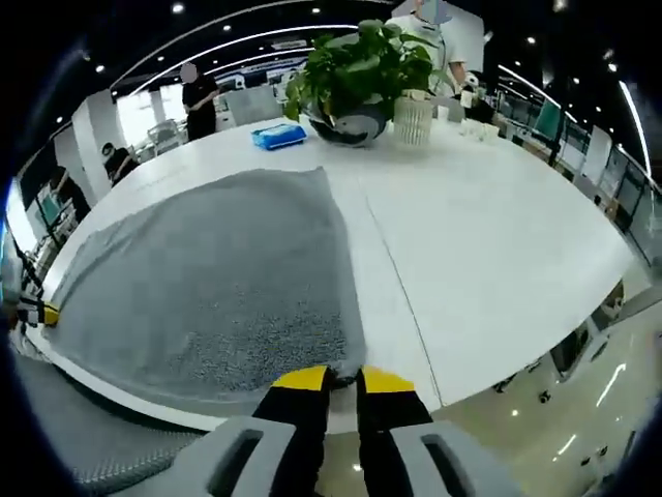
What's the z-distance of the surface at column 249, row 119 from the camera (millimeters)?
1257 mm
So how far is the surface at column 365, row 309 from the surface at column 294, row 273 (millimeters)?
68 mm
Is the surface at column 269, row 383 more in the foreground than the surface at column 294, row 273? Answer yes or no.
yes
